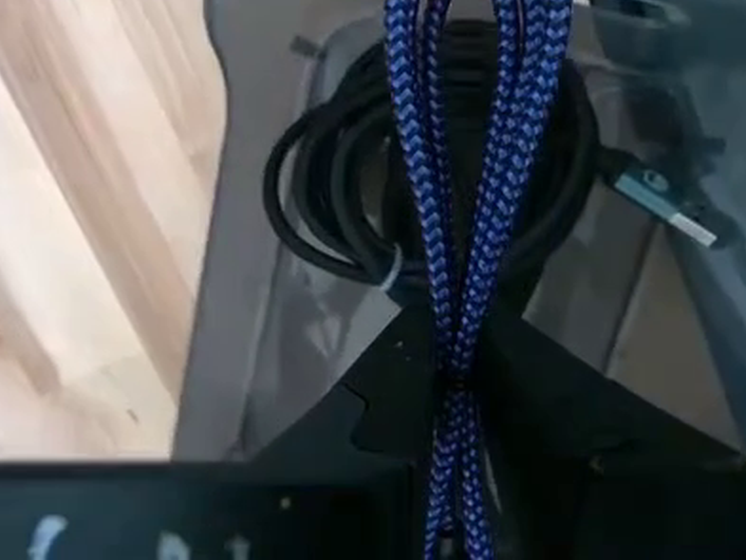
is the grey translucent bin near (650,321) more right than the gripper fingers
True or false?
True.

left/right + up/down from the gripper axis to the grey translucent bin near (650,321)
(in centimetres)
Right by 7.6 centimetres and down by 4.7 centimetres.

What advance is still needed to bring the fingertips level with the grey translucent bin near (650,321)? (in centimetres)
Approximately 8.8 centimetres.

